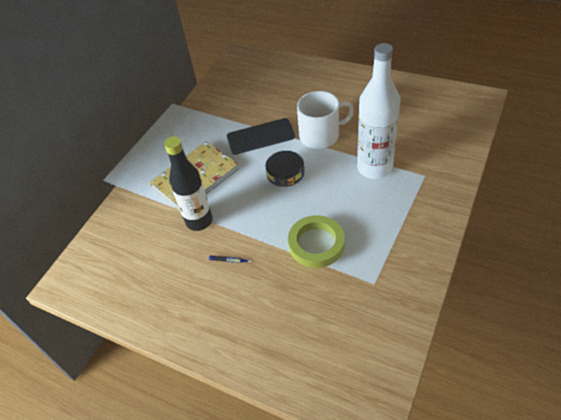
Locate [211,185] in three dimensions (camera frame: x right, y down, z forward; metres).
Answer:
(-0.152, -0.055, 1.165)

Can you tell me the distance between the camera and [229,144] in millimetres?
1251

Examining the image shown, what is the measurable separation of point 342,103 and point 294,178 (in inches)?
8.19

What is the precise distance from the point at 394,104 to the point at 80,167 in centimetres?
79.6

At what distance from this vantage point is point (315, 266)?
1020mm

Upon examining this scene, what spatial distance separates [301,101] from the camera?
1.203 m

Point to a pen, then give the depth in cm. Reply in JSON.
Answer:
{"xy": [227, 259], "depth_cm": 104.3}

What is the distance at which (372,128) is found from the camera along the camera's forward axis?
1040 mm

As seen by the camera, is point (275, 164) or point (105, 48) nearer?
point (275, 164)

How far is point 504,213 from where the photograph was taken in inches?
71.20

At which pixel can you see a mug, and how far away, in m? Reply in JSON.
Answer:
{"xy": [320, 127], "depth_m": 1.171}

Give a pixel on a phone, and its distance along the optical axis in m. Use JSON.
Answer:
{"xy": [260, 136], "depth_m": 1.255}

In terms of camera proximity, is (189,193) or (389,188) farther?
(389,188)

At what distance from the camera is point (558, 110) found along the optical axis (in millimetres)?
2083

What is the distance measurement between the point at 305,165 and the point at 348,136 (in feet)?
0.432

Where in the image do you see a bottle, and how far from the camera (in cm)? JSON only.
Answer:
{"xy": [188, 187], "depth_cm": 99.8}

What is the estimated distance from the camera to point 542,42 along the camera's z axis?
2.349 m

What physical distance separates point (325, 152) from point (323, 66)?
318 millimetres

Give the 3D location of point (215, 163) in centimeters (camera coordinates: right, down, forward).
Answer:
(-14.9, -10.7, 120.0)

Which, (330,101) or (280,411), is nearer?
(280,411)

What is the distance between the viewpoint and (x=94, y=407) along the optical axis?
150.4cm
